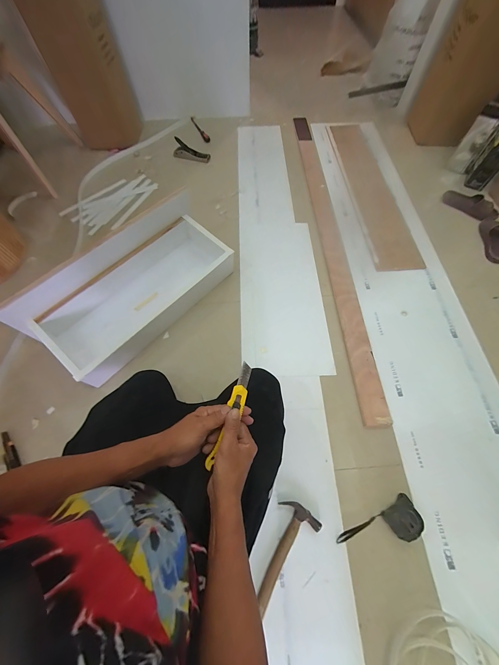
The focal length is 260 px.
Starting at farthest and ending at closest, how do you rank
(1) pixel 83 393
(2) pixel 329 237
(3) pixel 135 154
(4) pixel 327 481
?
(3) pixel 135 154 → (2) pixel 329 237 → (1) pixel 83 393 → (4) pixel 327 481

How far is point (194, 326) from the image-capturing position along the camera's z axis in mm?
951

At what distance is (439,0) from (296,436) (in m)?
2.144

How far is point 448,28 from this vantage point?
1.232 m

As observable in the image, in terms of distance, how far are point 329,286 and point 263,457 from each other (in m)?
0.736

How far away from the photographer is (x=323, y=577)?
618 mm

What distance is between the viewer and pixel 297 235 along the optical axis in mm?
1135

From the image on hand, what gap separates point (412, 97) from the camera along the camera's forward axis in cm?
155.2

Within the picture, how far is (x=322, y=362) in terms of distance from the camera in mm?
873

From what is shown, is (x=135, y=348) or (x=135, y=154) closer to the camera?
(x=135, y=348)

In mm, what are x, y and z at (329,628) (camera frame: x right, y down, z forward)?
(182, 672, 578)

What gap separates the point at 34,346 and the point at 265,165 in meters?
1.300

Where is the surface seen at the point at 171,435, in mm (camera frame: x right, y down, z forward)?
(-120, 158, 391)

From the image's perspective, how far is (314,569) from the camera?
24.65 inches

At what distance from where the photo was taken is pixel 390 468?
28.56 inches

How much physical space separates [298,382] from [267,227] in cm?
75.0

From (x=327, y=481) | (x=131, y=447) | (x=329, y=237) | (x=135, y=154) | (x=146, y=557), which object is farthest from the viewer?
(x=135, y=154)

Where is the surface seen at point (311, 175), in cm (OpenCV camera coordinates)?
(31.8, -81.1, 131.6)

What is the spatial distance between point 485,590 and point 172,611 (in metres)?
0.777

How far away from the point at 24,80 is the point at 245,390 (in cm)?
151.6

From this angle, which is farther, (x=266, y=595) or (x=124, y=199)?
(x=124, y=199)

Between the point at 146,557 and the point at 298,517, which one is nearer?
the point at 146,557

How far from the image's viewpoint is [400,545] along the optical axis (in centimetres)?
63.7
